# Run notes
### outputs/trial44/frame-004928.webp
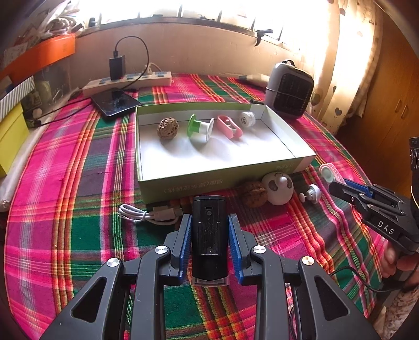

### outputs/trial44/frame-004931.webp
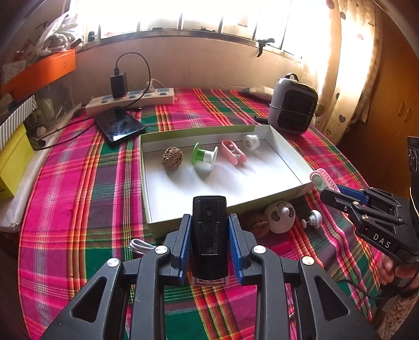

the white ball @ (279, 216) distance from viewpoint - 0.17 m
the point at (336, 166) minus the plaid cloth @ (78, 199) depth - 0.14 m
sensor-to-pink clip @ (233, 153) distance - 0.25 m
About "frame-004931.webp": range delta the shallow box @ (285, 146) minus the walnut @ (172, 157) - 0.06 m
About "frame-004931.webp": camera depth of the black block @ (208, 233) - 0.10 m
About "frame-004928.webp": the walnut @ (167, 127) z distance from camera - 0.20 m
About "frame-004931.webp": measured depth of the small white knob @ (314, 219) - 0.18 m
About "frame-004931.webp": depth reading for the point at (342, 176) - 0.28 m
